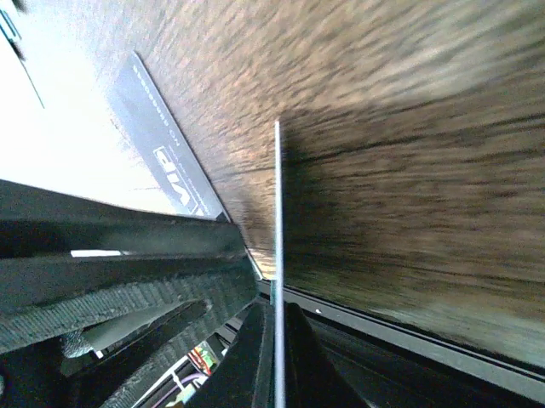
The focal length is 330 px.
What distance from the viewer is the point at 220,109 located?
0.260ft

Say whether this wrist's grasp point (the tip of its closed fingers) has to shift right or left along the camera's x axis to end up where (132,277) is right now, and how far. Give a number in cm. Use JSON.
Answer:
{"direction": "left", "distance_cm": 3.4}

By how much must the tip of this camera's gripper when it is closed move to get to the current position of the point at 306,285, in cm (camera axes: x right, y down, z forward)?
(0.9, -1.1, 0.3)

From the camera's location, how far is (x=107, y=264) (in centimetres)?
7.7

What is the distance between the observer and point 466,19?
34 millimetres

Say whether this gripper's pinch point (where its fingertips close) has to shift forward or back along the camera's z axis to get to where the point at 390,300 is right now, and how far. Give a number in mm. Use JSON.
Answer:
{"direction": "back", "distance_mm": 24}

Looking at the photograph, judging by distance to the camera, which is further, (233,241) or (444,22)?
(233,241)

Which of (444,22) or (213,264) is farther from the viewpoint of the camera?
(213,264)

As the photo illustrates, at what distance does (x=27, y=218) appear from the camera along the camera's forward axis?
0.084 meters

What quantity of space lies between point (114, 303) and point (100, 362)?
37mm

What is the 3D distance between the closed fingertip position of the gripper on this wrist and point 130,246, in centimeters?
4.8

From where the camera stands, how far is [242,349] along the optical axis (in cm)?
6.6

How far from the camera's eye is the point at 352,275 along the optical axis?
0.076 m

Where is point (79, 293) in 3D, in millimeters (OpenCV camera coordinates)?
(-41, 19, 70)

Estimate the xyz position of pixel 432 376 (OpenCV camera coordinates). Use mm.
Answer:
(49, 52, 99)

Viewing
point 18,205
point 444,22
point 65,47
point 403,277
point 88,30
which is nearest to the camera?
point 444,22

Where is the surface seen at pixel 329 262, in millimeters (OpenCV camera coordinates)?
(14, 14, 81)

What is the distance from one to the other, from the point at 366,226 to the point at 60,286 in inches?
2.54

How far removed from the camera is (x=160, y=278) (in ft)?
0.261

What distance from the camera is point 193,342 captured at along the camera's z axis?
0.309 feet

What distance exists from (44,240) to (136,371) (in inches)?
1.71

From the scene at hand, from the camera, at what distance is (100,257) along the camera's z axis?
0.078m

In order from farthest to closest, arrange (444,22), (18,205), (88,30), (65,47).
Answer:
(65,47), (88,30), (18,205), (444,22)

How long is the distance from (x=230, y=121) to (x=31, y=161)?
1.885 ft

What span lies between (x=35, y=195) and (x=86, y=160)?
8.36 inches

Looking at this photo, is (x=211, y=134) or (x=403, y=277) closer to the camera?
(x=403, y=277)

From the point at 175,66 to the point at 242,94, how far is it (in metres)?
0.026
